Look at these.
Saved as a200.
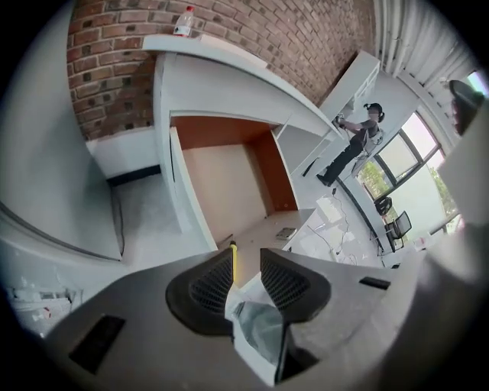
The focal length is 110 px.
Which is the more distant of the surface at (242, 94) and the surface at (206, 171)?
the surface at (206, 171)
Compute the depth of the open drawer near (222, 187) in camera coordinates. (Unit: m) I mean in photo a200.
about 0.318 m
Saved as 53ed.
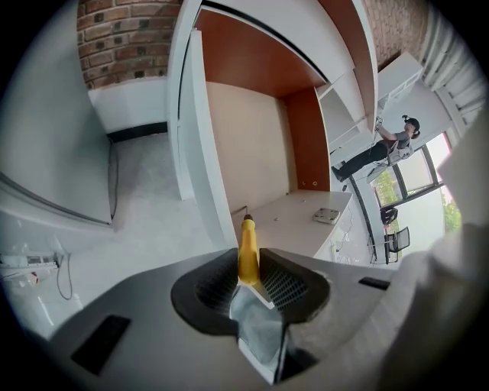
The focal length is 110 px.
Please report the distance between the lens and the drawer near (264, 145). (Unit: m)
about 0.252 m
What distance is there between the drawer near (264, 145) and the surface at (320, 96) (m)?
about 0.203 m
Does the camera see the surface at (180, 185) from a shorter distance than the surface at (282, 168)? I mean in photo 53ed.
nope
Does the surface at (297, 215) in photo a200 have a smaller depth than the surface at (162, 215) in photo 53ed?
yep
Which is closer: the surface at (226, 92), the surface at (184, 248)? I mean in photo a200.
the surface at (226, 92)
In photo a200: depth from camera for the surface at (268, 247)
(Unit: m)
about 0.219 m
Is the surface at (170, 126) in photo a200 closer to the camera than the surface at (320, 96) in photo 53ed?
yep
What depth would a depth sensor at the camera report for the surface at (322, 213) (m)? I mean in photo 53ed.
about 0.164 m
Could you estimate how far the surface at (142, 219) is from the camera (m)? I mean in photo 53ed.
about 0.445 m
